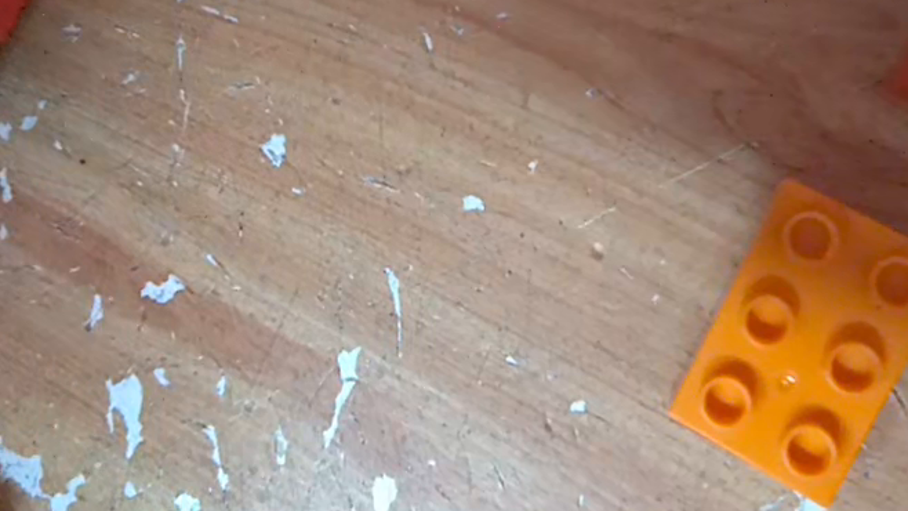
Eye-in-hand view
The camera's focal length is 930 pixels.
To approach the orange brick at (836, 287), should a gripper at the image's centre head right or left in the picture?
right
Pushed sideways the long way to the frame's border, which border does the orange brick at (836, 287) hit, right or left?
left
